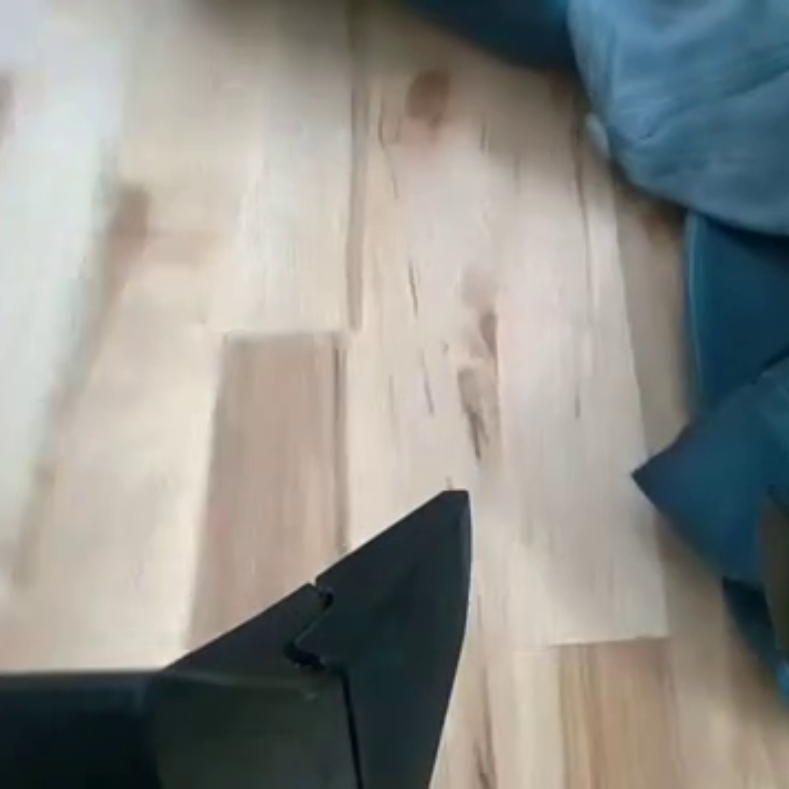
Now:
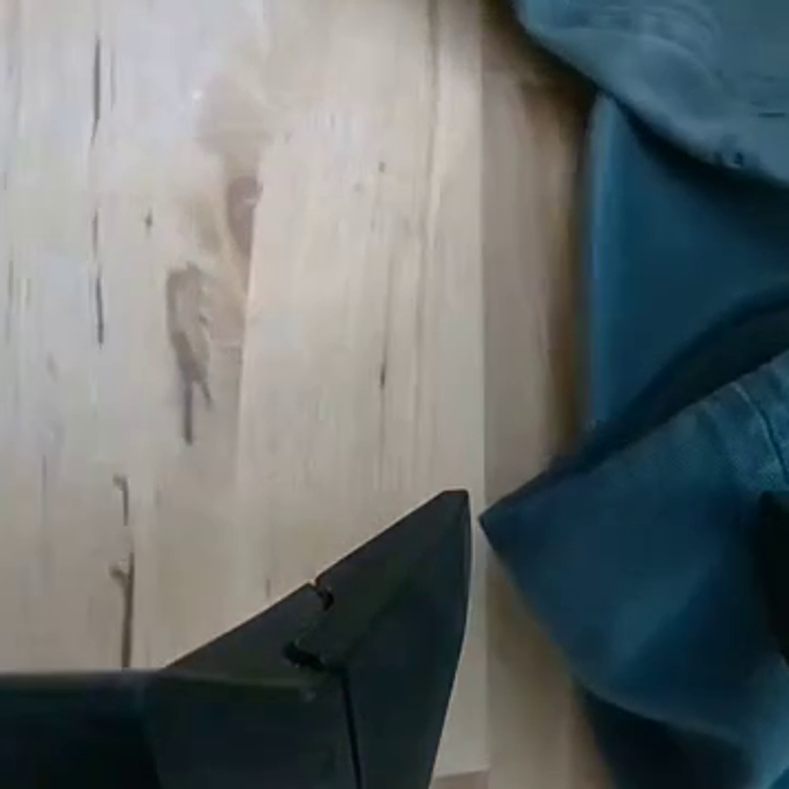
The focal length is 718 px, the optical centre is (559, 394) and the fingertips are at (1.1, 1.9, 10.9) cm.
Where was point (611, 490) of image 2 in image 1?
[698, 452]
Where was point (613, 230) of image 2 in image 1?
[709, 297]
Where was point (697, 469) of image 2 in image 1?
[745, 429]
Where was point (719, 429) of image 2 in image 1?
[754, 402]
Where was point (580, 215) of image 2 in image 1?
[685, 292]
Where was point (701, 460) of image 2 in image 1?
[746, 423]
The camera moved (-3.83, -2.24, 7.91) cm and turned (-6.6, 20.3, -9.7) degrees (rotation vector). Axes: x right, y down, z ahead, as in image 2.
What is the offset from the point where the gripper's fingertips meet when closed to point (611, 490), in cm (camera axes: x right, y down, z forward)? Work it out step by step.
Same point in image 1: (698, 452)
Lens distortion: small
With the camera's turn undone = (698, 452) rotated by (6.6, -20.3, 9.7) degrees = (437, 369)
Disparity in x = 437 - 611 = -174 px
Pixels from centre = 437 - 559 = -122 px
Depth = (focal length * move right - pixels from centre * move ahead) / disparity = (718 * (-3.83) - (-122) * 7.91) / (-174) = (-2749.94 - (-965.02)) / (-174) = -1784.92 / (-174) = 10.3 cm
Right of the camera = (x - centre x) * depth / focal length = (611 - 559) * 10.3 / 718 = 0.7 cm
Down from the camera = (y - centre y) * depth / focal length = (490 - 394) * 10.3 / 718 = 1.4 cm
Offset = (right, down, depth) - fingertips = (0.7, 1.4, 10.3) - (1.1, 1.9, 10.9) = (-0.4, -0.5, -0.6) cm
Between the fingers? yes
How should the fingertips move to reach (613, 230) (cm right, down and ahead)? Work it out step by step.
Same point in image 1: (709, 297)
Lens distortion: small
With the camera's turn undone = (709, 297) rotated by (6.6, -20.3, 9.7) degrees = (475, 218)
Disparity in x = 475 - 613 = -138 px
Pixels from centre = 475 - 559 = -84 px
Depth = (focal length * move right - pixels from centre * move ahead) / disparity = (718 * (-3.83) - (-84) * 7.91) / (-138) = (-2749.94 - (-664.44)) / (-138) = -2085.5 / (-138) = 15.1 cm
Right of the camera = (x - centre x) * depth / focal length = (613 - 559) * 15.1 / 718 = 1.1 cm
Down from the camera = (y - centre y) * depth / focal length = (230 - 394) * 15.1 / 718 = -3.4 cm
Offset = (right, down, depth) - fingertips = (1.1, -3.4, 15.1) - (1.1, 1.9, 10.9) = (0.0, -5.3, 4.2) cm
Between the fingers? no
